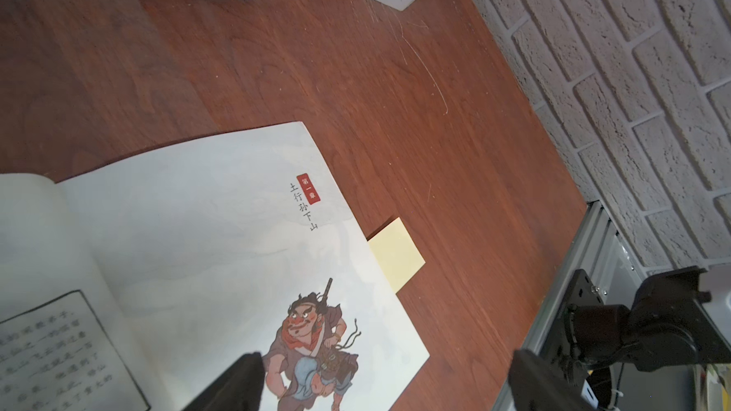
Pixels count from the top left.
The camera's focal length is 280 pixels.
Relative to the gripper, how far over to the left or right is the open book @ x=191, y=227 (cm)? left: 12.8 centimeters
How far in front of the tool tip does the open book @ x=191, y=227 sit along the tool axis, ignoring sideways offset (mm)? ~89 millimeters
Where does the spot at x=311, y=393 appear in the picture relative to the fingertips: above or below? below
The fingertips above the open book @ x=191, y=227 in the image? no
